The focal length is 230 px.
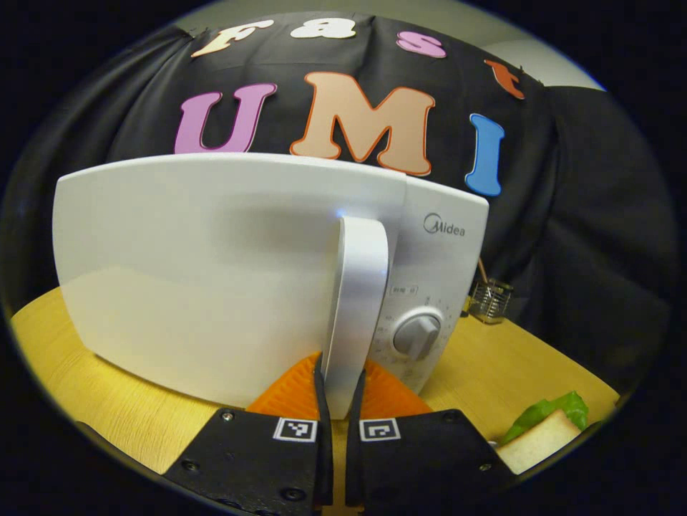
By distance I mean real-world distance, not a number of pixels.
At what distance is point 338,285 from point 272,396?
6.8 centimetres

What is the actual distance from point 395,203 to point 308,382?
0.378 feet

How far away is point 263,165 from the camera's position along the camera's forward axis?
10.1cm

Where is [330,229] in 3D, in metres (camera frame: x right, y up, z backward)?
(-0.006, 0.016, -0.114)

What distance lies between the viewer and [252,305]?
11.9 cm

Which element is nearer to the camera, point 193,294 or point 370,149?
point 193,294

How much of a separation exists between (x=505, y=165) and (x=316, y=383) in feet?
2.543

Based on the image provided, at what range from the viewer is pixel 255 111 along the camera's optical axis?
16.27 inches

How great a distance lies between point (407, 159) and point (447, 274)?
1.470 ft

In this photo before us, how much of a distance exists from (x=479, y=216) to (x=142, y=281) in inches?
8.86

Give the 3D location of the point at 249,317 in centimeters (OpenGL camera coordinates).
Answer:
(-5.4, -3.9, -12.0)

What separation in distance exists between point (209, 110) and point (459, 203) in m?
0.659

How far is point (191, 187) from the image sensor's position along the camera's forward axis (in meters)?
0.096

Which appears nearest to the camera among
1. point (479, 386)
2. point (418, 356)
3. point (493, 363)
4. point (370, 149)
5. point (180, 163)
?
point (180, 163)

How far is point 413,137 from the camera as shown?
18.27 inches

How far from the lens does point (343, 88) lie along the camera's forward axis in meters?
0.406

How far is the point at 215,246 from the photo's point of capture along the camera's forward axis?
0.353 feet

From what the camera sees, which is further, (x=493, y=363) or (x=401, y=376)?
(x=493, y=363)

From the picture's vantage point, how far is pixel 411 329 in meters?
0.137

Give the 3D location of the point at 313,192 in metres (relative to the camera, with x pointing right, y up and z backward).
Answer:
(-0.015, 0.037, -0.108)

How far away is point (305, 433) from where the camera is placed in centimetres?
5.6

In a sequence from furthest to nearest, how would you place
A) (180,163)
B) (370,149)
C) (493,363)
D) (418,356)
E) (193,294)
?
(370,149) → (493,363) → (418,356) → (193,294) → (180,163)

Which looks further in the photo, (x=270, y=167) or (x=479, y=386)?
(x=479, y=386)
